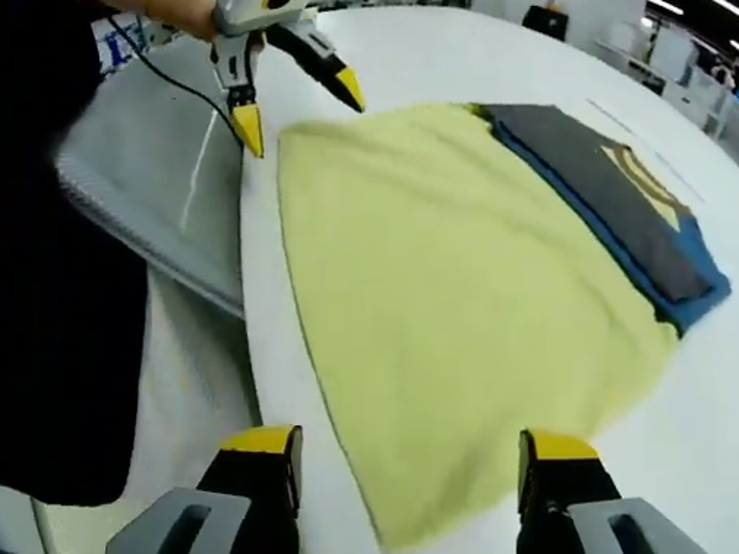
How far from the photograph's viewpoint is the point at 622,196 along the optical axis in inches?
9.03

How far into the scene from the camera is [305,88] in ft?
1.325

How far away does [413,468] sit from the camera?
0.424 feet

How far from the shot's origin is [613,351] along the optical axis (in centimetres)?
14.9

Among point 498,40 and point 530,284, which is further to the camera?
point 498,40

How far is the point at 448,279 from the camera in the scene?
0.191 meters

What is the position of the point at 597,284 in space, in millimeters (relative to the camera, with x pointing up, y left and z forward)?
(-4, -162, 179)

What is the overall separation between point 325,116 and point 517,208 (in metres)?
0.245

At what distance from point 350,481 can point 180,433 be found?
11.2 centimetres

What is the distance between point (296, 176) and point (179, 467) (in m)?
0.246

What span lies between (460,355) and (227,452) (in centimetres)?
12.7

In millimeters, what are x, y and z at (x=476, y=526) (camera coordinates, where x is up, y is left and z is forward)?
(-121, -48, 108)

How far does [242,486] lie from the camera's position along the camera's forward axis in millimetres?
65

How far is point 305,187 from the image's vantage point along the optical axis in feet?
0.830

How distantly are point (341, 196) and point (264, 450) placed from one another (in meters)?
0.200

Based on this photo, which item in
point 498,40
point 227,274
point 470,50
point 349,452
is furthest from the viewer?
point 498,40

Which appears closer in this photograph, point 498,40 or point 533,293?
point 533,293

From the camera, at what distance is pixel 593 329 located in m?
0.160

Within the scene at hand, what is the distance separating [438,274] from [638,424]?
0.552 feet

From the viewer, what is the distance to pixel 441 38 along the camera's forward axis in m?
0.616

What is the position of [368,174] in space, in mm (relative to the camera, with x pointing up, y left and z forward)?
(88, 2, 258)

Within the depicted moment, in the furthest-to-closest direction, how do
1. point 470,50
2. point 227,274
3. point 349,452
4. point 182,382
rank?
point 470,50 > point 227,274 > point 182,382 > point 349,452
